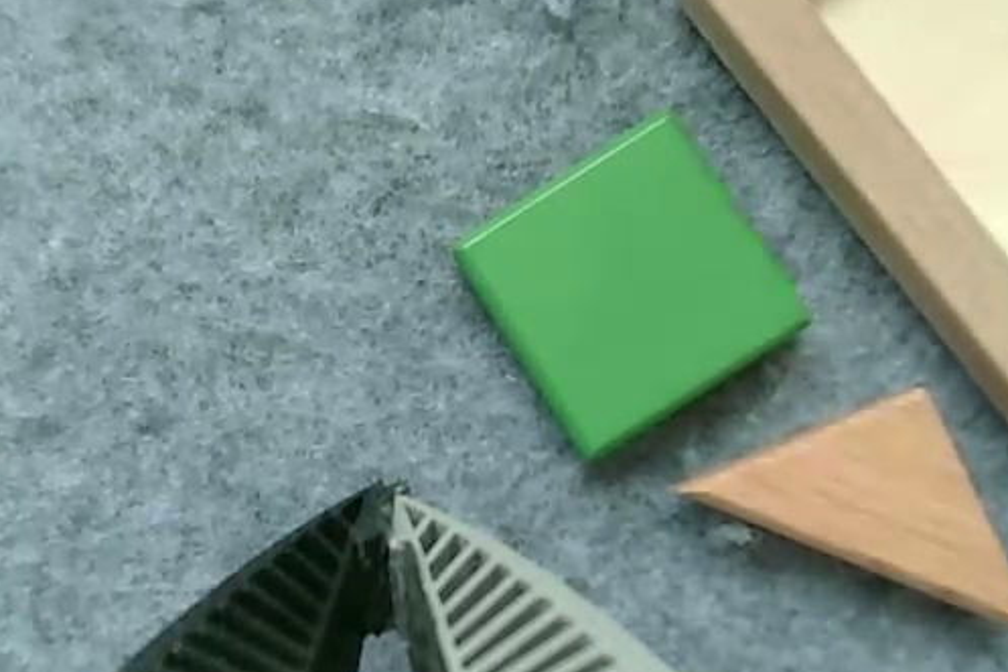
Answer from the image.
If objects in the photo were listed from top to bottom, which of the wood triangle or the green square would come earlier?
the green square
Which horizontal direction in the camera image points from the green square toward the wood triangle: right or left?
right
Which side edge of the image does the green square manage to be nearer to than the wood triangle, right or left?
left
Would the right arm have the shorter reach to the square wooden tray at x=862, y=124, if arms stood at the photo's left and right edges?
yes
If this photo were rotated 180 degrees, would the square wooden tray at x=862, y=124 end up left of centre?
yes
